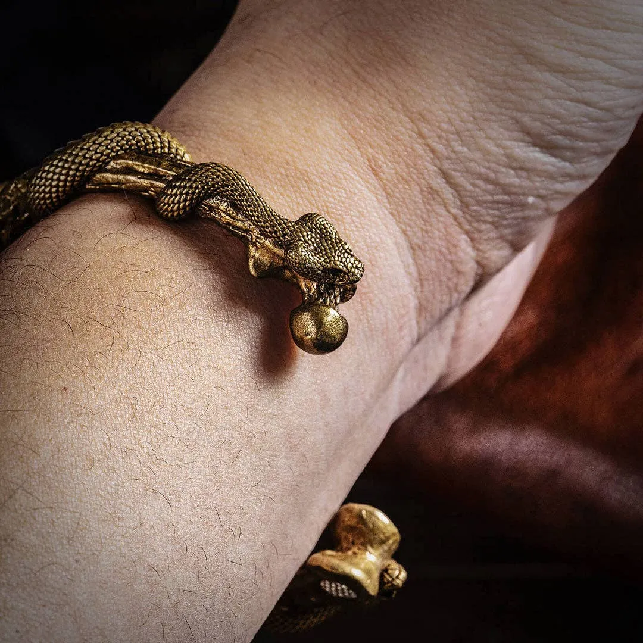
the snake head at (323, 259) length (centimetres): 1.5
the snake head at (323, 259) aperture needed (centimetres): 0.9
